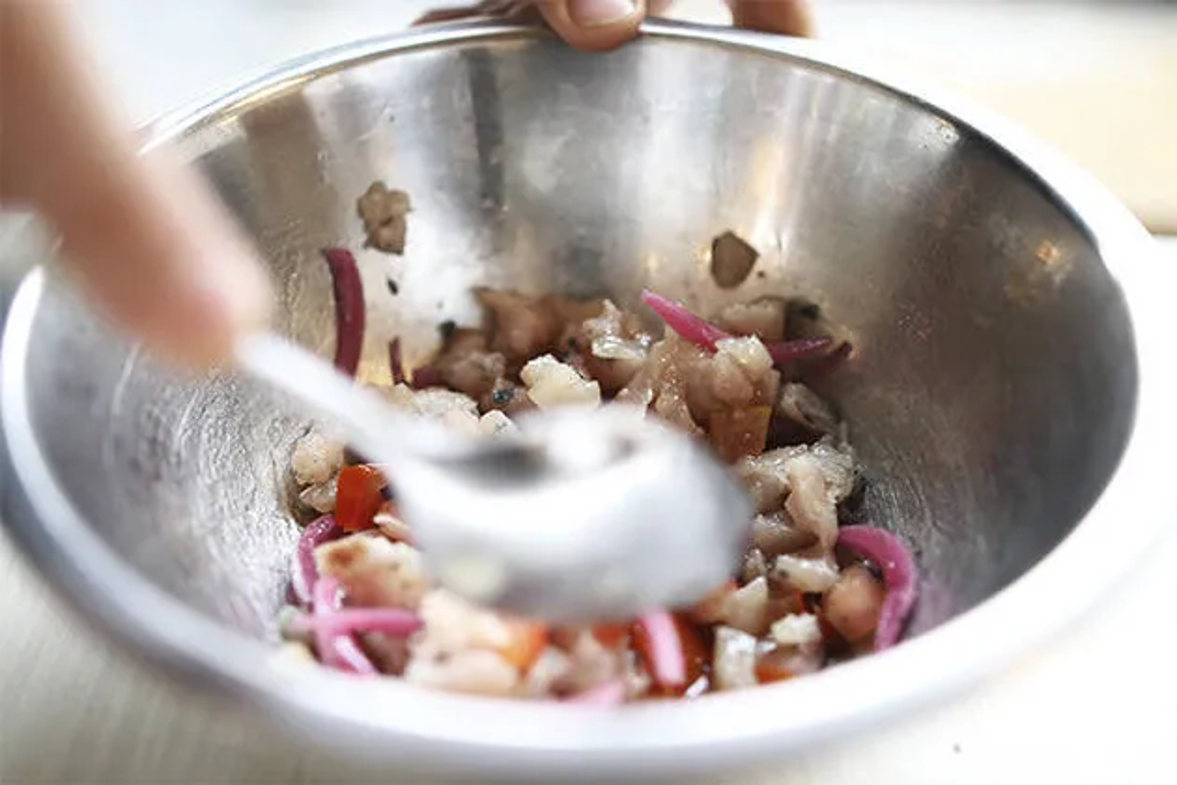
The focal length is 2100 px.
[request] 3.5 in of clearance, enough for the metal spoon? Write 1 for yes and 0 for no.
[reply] 1
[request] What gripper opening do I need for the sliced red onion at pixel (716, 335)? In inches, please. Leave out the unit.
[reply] 0.2
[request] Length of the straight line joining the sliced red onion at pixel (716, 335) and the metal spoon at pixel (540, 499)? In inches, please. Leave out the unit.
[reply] 4.1
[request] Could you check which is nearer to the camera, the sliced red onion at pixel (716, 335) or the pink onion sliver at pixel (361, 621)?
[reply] pink onion sliver
